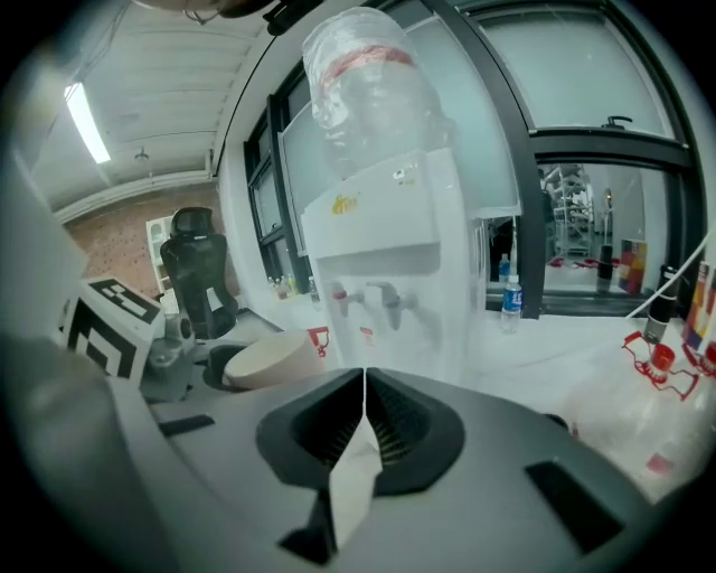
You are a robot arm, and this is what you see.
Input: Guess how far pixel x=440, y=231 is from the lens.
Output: 15.9 cm.
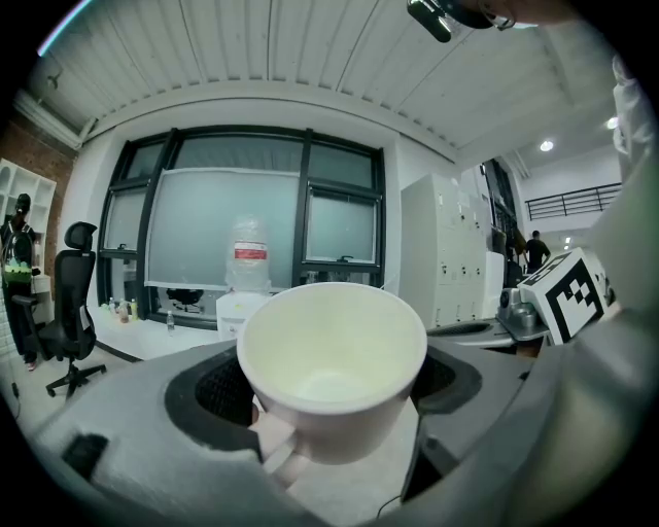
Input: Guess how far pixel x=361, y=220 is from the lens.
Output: 165.1 cm.
